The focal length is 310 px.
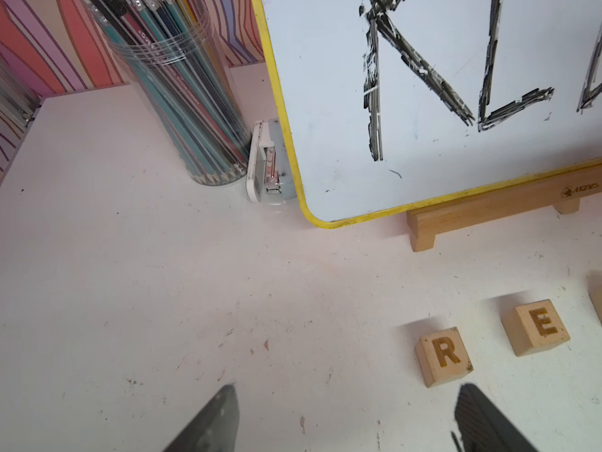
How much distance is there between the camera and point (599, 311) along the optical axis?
21.9cm

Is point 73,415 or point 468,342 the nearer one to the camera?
point 468,342

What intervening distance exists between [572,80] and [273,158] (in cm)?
27.3

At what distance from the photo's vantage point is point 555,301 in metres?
0.232

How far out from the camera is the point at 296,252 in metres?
0.301

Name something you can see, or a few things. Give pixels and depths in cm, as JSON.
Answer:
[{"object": "small white stapler", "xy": [264, 161], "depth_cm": 34.9}, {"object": "wooden stand", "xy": [521, 201], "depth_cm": 23.5}]

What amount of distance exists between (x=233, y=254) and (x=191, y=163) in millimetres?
104

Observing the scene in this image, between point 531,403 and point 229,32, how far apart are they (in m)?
0.563

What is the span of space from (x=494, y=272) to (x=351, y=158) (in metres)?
0.164

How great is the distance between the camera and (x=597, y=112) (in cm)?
21.9

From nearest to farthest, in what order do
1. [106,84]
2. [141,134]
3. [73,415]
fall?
1. [73,415]
2. [141,134]
3. [106,84]

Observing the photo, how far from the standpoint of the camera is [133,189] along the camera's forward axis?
1.253 feet

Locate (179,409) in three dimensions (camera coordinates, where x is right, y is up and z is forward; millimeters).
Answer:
(-88, -129, 248)

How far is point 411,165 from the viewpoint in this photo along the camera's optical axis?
9.09 inches

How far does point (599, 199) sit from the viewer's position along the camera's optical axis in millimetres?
273

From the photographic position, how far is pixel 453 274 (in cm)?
26.1

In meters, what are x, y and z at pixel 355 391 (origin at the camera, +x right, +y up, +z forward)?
(0.042, -0.117, 0.229)

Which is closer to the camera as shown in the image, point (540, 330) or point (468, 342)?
point (540, 330)
